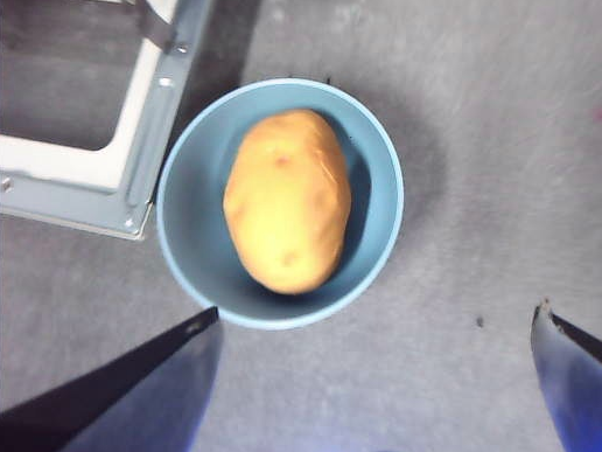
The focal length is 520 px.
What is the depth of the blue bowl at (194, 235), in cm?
25.8
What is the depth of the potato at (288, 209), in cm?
26.4
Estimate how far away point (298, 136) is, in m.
0.26
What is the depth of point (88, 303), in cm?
31.3
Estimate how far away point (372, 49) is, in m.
0.32
